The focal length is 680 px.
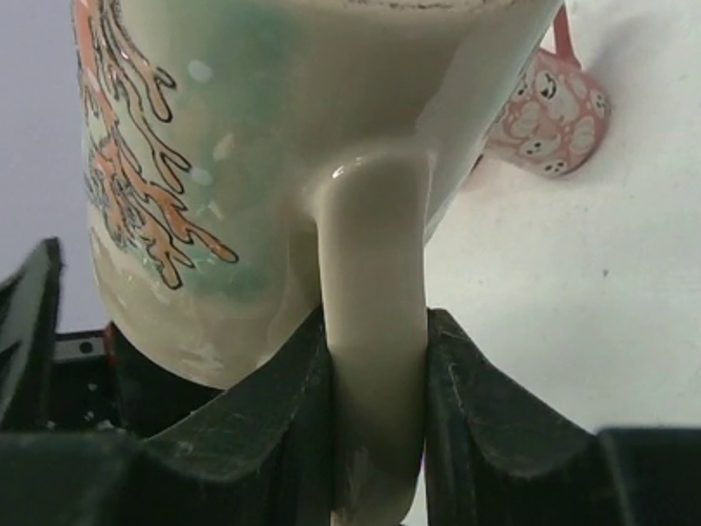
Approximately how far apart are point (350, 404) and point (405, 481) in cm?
1.8

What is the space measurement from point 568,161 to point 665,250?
10.0 centimetres

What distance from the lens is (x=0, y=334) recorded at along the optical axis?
0.883ft

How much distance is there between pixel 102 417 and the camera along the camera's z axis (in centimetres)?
32.1

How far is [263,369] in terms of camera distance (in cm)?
10.3

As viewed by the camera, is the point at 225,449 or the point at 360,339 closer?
the point at 225,449

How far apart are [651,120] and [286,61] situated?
0.44 meters

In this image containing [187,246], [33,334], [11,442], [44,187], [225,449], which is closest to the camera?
[11,442]

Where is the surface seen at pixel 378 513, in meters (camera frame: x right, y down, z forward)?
(0.005, 0.043, 0.120)

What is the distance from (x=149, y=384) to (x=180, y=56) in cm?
25.0

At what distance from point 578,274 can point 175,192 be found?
0.42 m

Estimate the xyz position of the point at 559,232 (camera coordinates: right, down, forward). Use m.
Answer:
(0.159, -0.023, 0.508)

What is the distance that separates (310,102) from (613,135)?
442 mm

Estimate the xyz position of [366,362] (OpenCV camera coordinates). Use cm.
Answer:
(0.3, 1.6, 11.3)

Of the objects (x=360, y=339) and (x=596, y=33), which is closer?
(x=360, y=339)

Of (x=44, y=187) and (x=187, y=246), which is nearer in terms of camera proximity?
(x=187, y=246)

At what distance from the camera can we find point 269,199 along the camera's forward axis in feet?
0.37

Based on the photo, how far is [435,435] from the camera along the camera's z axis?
0.253 feet

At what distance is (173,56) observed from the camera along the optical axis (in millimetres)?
91

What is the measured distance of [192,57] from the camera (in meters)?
0.09

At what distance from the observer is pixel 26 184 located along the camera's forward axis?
79.4 cm

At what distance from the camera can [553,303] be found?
1.649 feet

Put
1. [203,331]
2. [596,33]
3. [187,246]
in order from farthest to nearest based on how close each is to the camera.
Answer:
[596,33]
[203,331]
[187,246]
